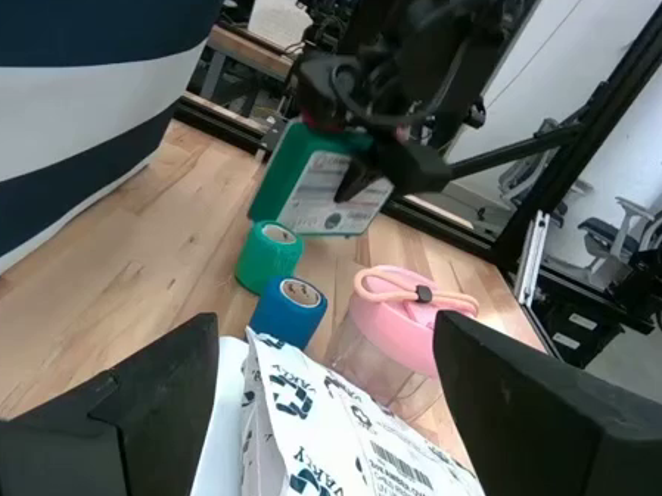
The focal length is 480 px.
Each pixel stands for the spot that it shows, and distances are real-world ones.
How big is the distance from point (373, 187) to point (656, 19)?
0.50 m

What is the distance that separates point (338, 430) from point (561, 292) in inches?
30.16

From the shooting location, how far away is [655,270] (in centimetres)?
83.5

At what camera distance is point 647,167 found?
441.1 centimetres

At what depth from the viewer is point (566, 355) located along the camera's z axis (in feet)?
2.97

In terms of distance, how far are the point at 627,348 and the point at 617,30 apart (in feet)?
8.57

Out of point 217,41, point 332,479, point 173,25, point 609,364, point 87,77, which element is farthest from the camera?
point 609,364

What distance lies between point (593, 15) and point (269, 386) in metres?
4.99

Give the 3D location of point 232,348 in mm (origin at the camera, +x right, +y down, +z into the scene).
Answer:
(-60, 61, 286)

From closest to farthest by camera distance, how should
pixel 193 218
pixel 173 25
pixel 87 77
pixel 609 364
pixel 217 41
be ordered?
pixel 87 77 → pixel 173 25 → pixel 193 218 → pixel 217 41 → pixel 609 364

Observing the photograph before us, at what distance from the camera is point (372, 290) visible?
317mm

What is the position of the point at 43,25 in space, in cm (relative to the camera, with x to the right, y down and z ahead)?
(-12.3, -9.5, 19.2)

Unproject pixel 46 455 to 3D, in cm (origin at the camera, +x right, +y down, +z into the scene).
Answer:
(-2.7, 2.0, 4.3)

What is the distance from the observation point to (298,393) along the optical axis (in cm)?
20.0

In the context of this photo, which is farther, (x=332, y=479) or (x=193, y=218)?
(x=193, y=218)

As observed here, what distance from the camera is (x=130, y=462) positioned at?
0.197 ft

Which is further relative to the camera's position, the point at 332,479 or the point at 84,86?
the point at 84,86

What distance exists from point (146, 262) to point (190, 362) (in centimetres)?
32.5

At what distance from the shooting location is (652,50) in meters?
0.68

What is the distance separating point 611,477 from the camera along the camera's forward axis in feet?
0.19

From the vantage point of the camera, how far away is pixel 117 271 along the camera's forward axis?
35.4 cm

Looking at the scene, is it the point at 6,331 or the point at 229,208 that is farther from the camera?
the point at 229,208

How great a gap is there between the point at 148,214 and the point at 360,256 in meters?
0.26
